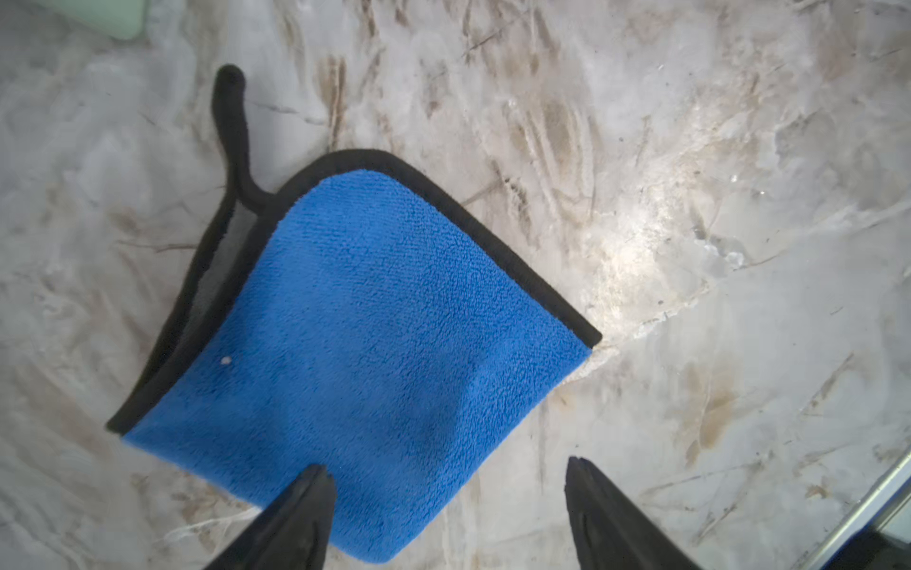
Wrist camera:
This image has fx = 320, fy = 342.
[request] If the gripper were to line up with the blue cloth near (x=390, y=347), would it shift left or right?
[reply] left
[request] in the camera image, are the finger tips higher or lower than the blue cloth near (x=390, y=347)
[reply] lower
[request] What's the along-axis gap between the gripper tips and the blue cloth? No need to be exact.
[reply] ~0.06 meters
